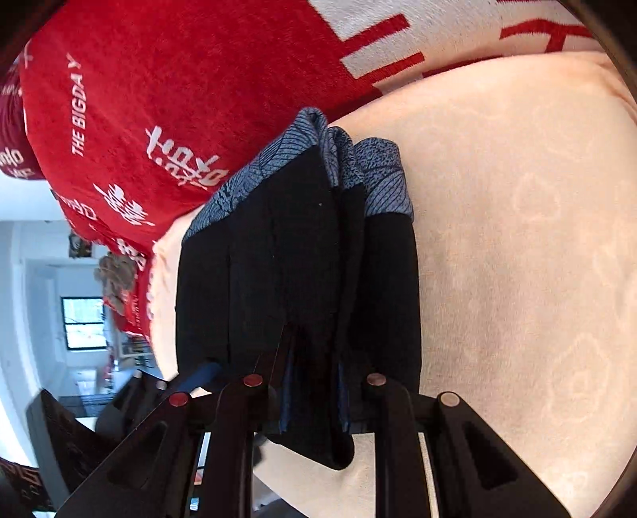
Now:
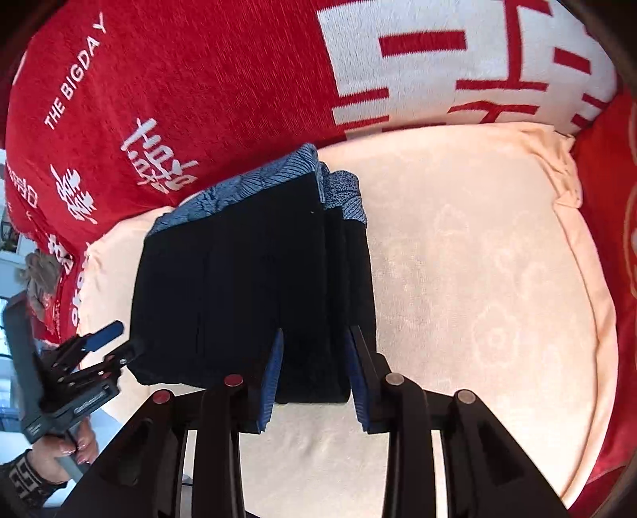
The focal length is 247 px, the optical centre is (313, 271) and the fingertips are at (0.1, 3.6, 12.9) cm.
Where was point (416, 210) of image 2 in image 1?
[485, 185]
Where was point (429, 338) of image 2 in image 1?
[494, 379]
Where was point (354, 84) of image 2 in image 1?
[354, 20]
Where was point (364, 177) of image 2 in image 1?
[407, 144]
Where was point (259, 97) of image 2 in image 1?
[247, 72]
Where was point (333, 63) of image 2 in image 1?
[314, 2]
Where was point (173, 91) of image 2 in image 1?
[162, 95]
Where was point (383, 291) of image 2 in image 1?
[439, 307]
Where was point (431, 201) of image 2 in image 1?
[505, 169]
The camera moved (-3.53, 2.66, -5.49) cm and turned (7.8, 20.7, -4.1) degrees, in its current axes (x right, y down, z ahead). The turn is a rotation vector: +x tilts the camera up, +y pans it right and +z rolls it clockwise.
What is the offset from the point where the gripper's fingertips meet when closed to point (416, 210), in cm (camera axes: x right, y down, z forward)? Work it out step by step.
Match in image 1: (485, 185)
Lens distortion: too large to triangulate
Depth by eye ≈ 19.8 cm
Right of the camera ≈ 9.1 cm
Down from the camera ≈ -5.3 cm
Offset = (right, down, depth) - fingertips = (9.1, -5.3, 19.8) - (0.1, 3.6, 12.9) = (9.0, -8.9, 6.9) cm
Between the fingers? no
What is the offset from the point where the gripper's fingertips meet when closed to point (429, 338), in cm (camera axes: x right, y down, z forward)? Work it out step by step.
Match in image 1: (494, 379)
Lens distortion: too large to triangulate
Depth by eye ≈ 16.9 cm
Right of the camera ≈ 8.9 cm
Down from the camera ≈ 5.1 cm
Offset = (right, down, depth) - fingertips = (8.9, 5.1, 16.9) - (0.1, 3.6, 12.9) = (8.8, 1.5, 4.0) cm
Between the fingers? no
